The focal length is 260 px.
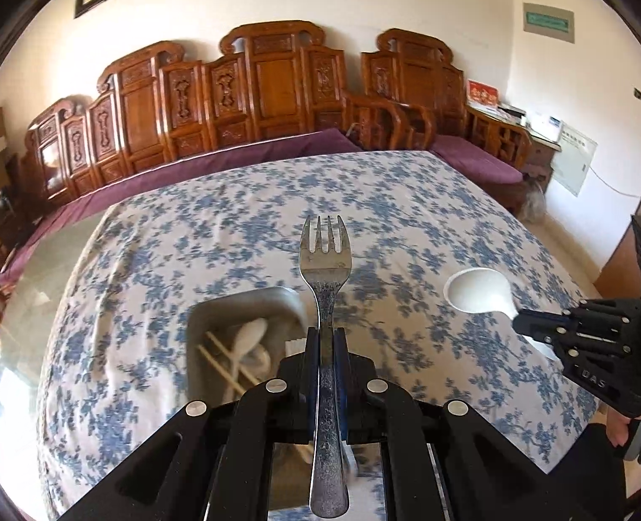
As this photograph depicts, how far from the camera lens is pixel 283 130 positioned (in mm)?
1162

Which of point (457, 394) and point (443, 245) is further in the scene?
point (443, 245)

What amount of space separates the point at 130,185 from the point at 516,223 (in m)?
1.419

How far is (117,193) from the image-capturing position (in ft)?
2.903

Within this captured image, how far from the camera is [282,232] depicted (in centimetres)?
42.2

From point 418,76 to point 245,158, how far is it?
108.3 centimetres

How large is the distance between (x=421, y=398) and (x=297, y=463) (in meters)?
0.139

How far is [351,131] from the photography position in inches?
43.88

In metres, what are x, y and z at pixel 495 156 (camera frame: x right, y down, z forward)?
(0.968, -0.594, 1.122)

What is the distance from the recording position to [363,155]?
2.224 feet

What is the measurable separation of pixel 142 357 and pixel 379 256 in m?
0.359

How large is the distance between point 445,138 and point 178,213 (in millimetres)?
1370

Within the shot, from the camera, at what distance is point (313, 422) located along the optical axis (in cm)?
6.7

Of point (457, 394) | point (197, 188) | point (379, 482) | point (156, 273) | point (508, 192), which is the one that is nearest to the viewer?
point (379, 482)

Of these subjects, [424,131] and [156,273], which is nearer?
[156,273]

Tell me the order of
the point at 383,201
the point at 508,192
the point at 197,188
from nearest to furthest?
the point at 383,201, the point at 197,188, the point at 508,192

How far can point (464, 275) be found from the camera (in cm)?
18.2

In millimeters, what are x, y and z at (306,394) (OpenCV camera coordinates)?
(-5, 44, 76)

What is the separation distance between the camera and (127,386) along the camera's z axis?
8.66 inches

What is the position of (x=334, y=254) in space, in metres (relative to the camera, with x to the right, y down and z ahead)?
(0.009, -0.004, 0.163)

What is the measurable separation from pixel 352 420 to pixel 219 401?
0.708ft

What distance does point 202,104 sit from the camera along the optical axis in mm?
992

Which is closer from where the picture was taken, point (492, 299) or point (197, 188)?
point (492, 299)
